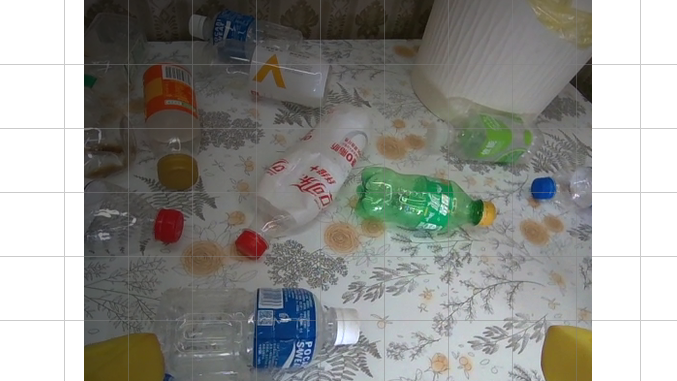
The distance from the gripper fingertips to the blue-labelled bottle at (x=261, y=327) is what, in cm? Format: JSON {"estimate_cm": 21}
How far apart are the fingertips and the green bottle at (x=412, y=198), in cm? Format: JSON {"estimate_cm": 33}
